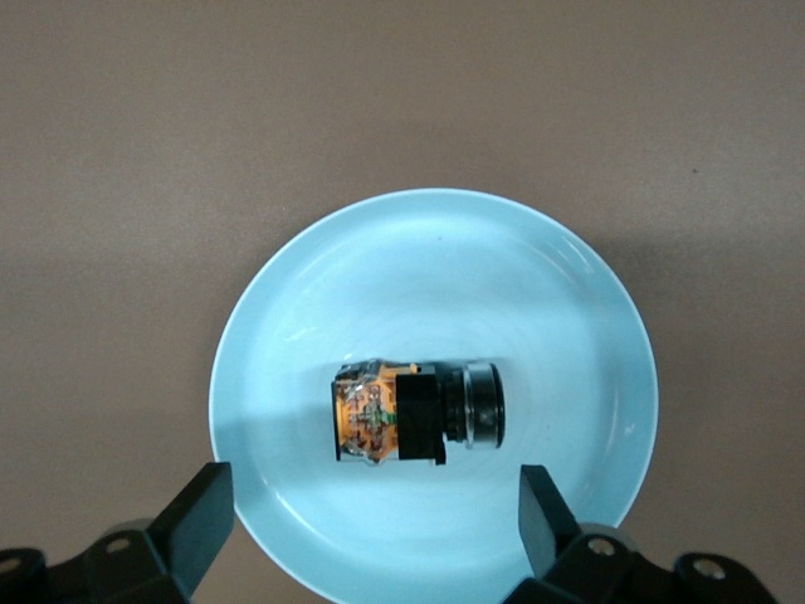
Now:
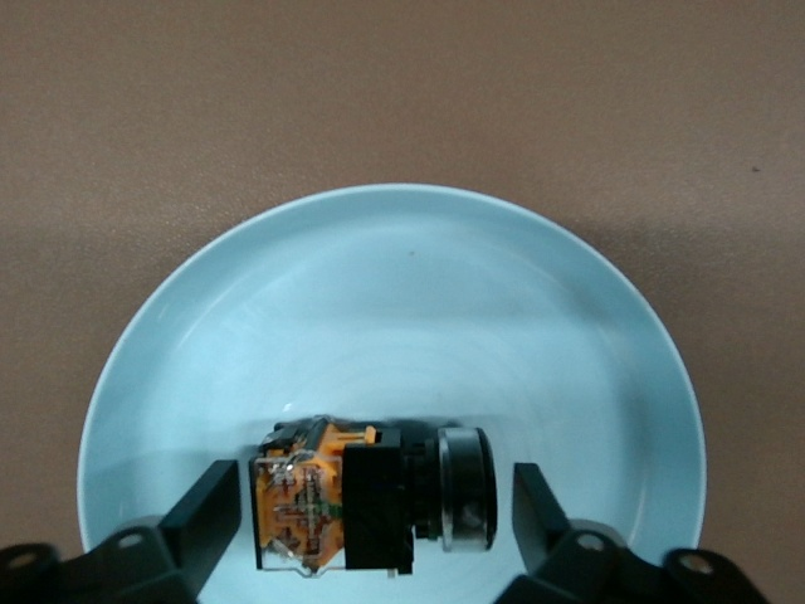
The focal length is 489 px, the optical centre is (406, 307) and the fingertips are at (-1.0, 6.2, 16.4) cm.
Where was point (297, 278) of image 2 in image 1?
[356, 259]
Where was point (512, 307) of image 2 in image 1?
[517, 279]
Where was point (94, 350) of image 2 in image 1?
[210, 314]
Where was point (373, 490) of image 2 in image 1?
[418, 402]
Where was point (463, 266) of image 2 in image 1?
[478, 248]
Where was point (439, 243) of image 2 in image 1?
[461, 231]
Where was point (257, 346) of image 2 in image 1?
[328, 309]
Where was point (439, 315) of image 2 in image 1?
[461, 284]
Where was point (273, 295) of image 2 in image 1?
[339, 271]
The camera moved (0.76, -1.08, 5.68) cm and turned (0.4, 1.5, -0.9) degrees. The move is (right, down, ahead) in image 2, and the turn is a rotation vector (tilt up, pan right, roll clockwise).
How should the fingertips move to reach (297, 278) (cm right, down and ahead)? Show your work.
Match in image 1: (356, 259)
Lens distortion: small
Corrected for the turn = (356, 259) rotated by (-0.4, -1.5, 0.9) degrees = (344, 261)
Parallax in x = 344 − 297 = 47 px
Pixels from centre = 344 − 406 = -62 px
Depth = (focal length × move right − pixels from centre × move ahead) / parallax = (489 × 0.76 − (-62) × 5.68) / 47 = (371.64 − (-352.16)) / 47 = 723.8 / 47 = 15.4 cm
Right of the camera = (x − centre x) × depth / focal length = (297 − 406) × 15.4 / 489 = -3.4 cm
Down from the camera = (y − centre y) × depth / focal length = (278 − 307) × 15.4 / 489 = -0.9 cm
From the fingertips = (right, down, depth) − fingertips = (-3.4, -0.9, 15.4) − (-1.0, 6.2, 16.4) = (-2.4, -7.1, -1.0) cm
Would the fingertips close on that exact spot? no
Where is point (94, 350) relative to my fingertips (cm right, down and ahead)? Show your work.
Match in image 1: (210, 314)
Lens distortion: small
Corrected for the turn = (210, 314) rotated by (-0.4, -1.5, 0.9) degrees = (195, 314)
Parallax in x = 195 − 94 = 101 px
Pixels from centre = 195 − 406 = -211 px
Depth = (focal length × move right − pixels from centre × move ahead) / parallax = (489 × 0.76 − (-211) × 5.68) / 101 = (371.64 − (-1198.48)) / 101 = 1570.12 / 101 = 15.5 cm
Right of the camera = (x − centre x) × depth / focal length = (94 − 406) × 15.5 / 489 = -9.9 cm
Down from the camera = (y − centre y) × depth / focal length = (350 − 307) × 15.5 / 489 = 1.4 cm
From the fingertips = (right, down, depth) − fingertips = (-9.9, 1.4, 15.5) − (-1.0, 6.2, 16.4) = (-8.9, -4.8, -0.9) cm
Would the fingertips close on that exact spot? no
